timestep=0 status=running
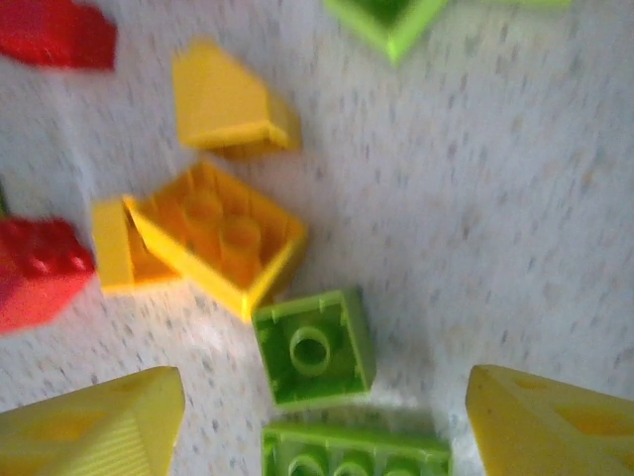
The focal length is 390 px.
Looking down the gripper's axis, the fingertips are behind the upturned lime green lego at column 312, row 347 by 2.9 centimetres.
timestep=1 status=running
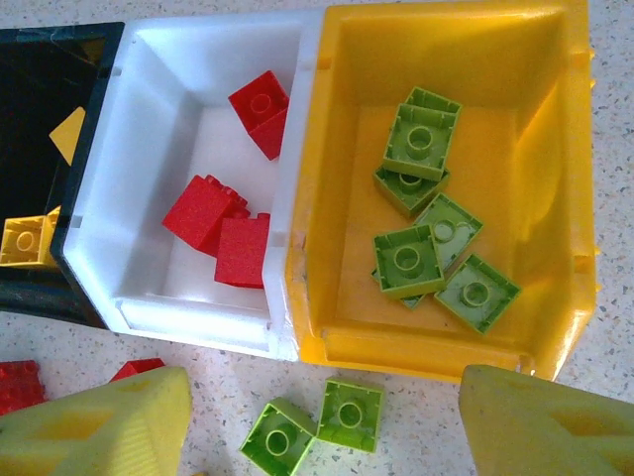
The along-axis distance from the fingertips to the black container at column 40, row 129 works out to 23.2 centimetres.
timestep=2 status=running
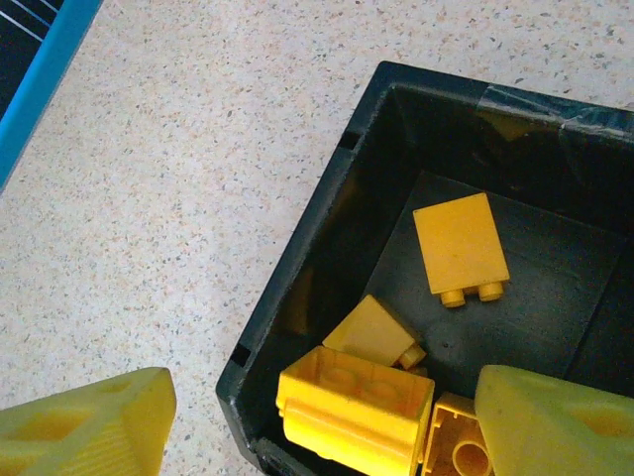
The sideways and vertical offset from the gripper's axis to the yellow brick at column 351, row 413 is 0.9 centimetres to the right and 2.9 centimetres down.
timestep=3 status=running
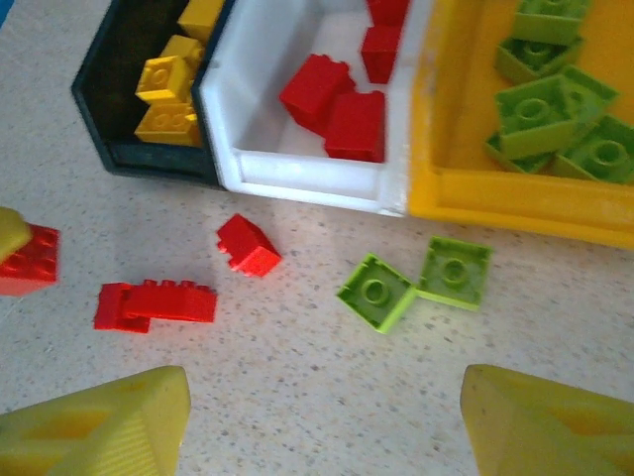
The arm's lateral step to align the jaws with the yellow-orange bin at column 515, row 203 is 9.1 centimetres to the right.
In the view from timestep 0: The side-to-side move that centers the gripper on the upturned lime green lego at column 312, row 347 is 0.3 centimetres to the left.
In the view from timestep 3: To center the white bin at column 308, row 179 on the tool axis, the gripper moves 0.8 centimetres to the left and 0.5 centimetres up.
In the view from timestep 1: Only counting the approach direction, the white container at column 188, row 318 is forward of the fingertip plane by 10.5 centimetres.
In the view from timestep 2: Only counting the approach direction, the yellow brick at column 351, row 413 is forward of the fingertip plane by 1.7 centimetres.
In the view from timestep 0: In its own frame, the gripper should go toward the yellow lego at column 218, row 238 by 3.3 centimetres to the left and 1.9 centimetres up.
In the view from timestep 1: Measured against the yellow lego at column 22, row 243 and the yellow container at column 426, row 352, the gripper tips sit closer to the yellow container.
